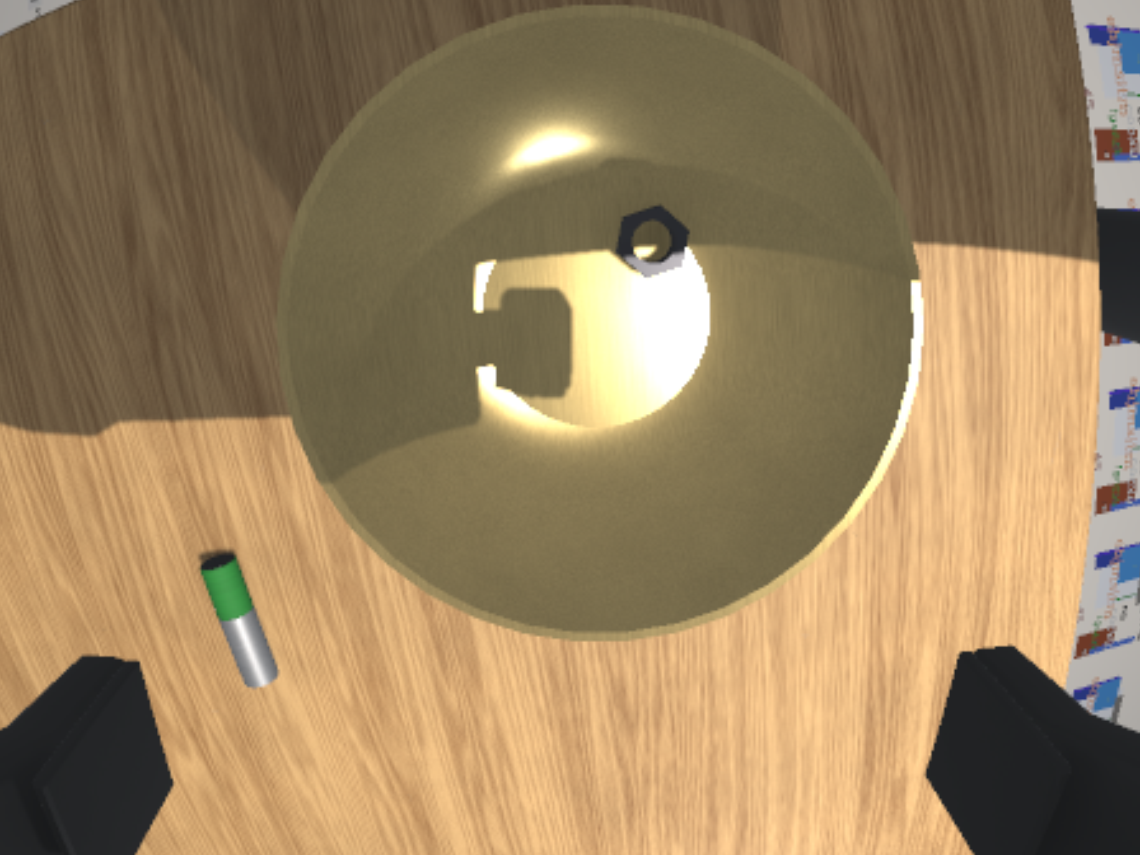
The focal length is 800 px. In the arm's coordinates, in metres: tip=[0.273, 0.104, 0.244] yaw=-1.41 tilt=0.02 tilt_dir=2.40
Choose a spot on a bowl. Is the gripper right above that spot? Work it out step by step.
Bowl: pixel (583, 370)
Spot straight below the gripper: (548, 409)
Gap right in the picture ~ 0.011 m
Gap up in the picture ~ 0.012 m
Picture right, in the arm's axes = (cos(yaw), sin(yaw)) = (cos(-1.41), sin(-1.41)) = (0.160, -0.987)
Picture up, in the arm's axes = (-sin(yaw), cos(yaw)) = (0.987, 0.160)
Move = gap right * picture right + gap up * picture up = 0.011 * (0.160, -0.987) + 0.012 * (0.987, 0.160) = (0.014, -0.009) m
Target = tip + move = (0.273, 0.104) + (0.014, -0.009) = (0.287, 0.095) m
Distance to move = sqrt(0.014**2 + (-0.009)**2) = 0.017 m
Lined up (within 0.02 m)? 0.017 < 0.02, so yes
